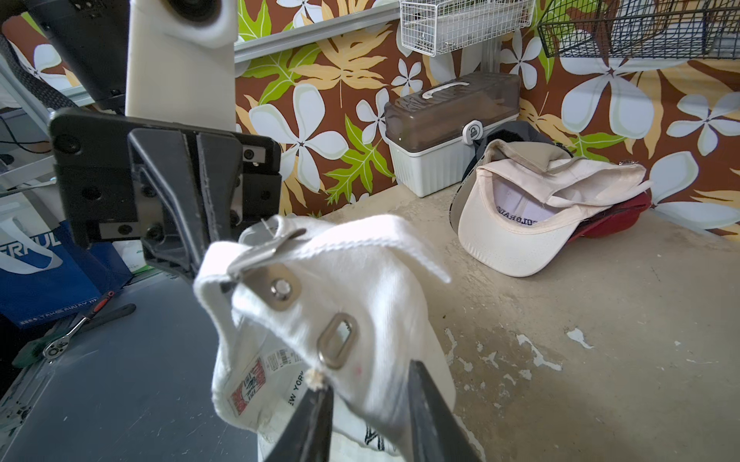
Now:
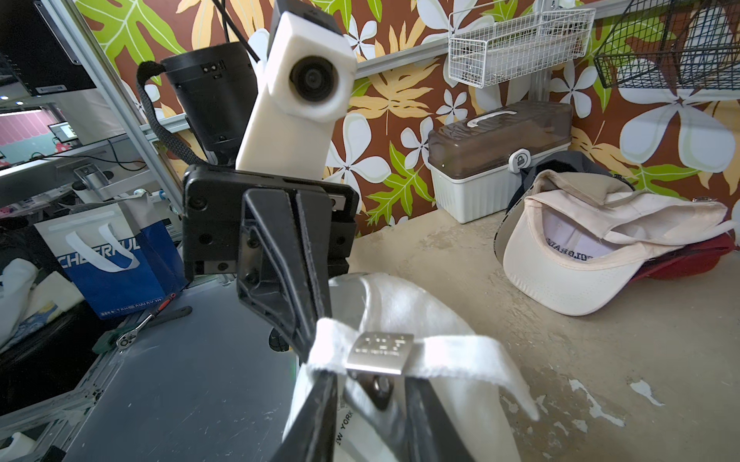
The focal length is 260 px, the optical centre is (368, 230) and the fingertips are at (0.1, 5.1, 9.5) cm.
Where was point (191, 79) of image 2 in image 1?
[61, 18]
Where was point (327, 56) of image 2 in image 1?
out of view
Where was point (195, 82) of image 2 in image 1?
[66, 21]
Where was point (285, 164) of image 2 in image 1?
[185, 110]
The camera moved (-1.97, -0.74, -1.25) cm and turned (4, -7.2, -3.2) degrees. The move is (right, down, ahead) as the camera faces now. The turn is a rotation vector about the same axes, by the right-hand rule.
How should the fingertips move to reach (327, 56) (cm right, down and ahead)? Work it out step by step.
Same point in image 1: out of view, so can't triangulate
Depth by eye ≈ 10.9 cm
Right of the camera ≈ -1.7 cm
Down from the camera ≈ -6.8 cm
From the fingertips = (right, down, depth) - fingertips = (-1.7, -6.8, 10.9) - (0.1, 5.1, 9.5) = (-1.8, -11.9, 1.4) cm
If I closed now, would that point be between the fingertips? no
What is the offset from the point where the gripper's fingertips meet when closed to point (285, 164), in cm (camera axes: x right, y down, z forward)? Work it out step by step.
Same point in image 1: (185, 110)
Lens distortion: small
Without the rotation = (185, 110) rotated by (-4, 7.2, 3.2) degrees = (240, 131)
Shift in x = 240 - 285 = -45 px
Pixels from centre = 240 - 368 = -128 px
Depth = (focal length * move right - pixels from centre * move ahead) / shift = (260 * (-1.97) - (-128) * (-1.25)) / (-45) = (-512.2 - 160) / (-45) = -672.2 / (-45) = 14.9 cm
Right of the camera ≈ -4.7 cm
Down from the camera ≈ -3.5 cm
From the fingertips = (right, down, depth) - fingertips = (-4.7, -3.5, 14.9) - (0.1, 5.1, 9.5) = (-4.8, -8.6, 5.4) cm
If I closed now, would that point be between the fingertips? no
